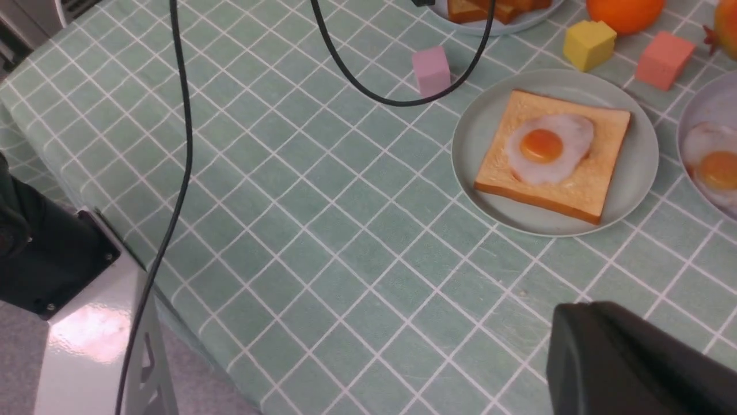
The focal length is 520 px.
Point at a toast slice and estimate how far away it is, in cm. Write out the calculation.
Location: (574, 197)
Opposite edges: (495, 133), (614, 168)
Apparent size = sqrt((614 - 495)^2 + (168 - 133)^2) = 124 px
Actual size ≈ 11.3 cm
Depth = focal length * actual size / apparent size = 520 * 11.3 / 124 = 47.4 cm
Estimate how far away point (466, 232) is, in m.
0.497
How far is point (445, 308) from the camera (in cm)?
46.9
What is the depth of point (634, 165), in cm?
48.8
